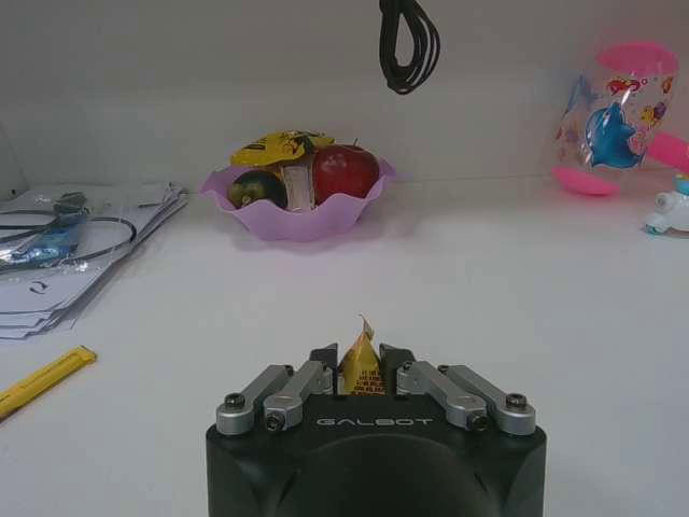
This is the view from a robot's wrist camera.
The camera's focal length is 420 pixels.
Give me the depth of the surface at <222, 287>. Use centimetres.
The z-distance from the camera to the surface at <222, 287> is 38.7 centimetres.
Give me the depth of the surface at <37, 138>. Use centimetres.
The z-distance from the camera to the surface at <37, 138> is 58.0 centimetres.
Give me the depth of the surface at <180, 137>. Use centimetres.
The z-distance from the camera to the surface at <180, 137> is 58.0 centimetres.
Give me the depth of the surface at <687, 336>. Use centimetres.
The z-distance from the camera to the surface at <687, 336> is 30.0 centimetres.
